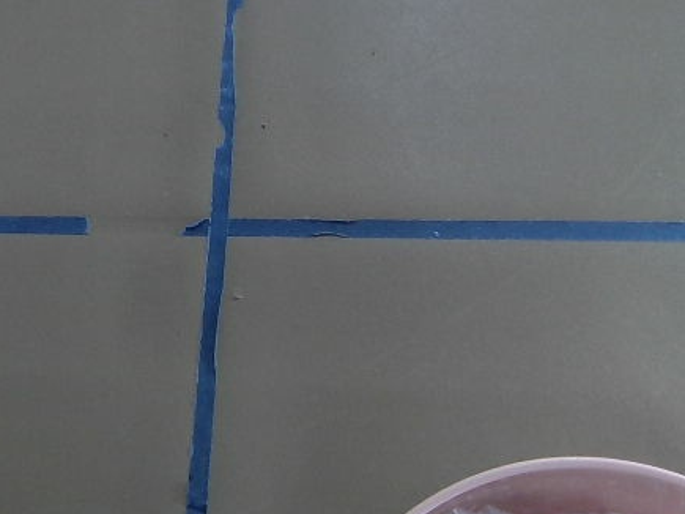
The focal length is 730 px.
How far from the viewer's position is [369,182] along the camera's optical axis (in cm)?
38.9

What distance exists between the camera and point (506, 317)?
370mm

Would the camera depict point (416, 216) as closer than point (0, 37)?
Yes

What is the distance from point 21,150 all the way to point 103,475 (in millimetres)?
185

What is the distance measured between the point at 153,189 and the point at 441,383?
0.18 m

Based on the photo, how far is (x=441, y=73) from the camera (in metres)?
0.40

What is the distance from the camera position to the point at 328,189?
0.39 meters

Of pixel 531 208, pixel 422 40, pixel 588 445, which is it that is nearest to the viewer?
pixel 588 445

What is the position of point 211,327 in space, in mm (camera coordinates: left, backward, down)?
(67, -373, 36)

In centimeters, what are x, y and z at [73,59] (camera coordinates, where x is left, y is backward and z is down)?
(15.8, -41.3, -11.6)

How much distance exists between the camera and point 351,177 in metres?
0.39

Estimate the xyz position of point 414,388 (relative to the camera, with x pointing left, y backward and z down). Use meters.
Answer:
(-0.035, -0.363, 0.064)

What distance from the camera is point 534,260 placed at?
0.38m

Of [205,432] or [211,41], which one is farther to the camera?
[211,41]

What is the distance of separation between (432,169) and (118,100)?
0.594 feet

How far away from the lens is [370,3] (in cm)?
41.5

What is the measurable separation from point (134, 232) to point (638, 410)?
26.7 centimetres

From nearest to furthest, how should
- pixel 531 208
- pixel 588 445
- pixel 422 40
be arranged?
1. pixel 588 445
2. pixel 531 208
3. pixel 422 40

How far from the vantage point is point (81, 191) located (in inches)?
15.47

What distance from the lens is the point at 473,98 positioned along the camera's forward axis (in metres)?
0.40

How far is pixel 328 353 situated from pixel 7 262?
18.1cm

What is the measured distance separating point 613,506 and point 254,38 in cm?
29.5

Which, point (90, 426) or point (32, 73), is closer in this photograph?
point (90, 426)
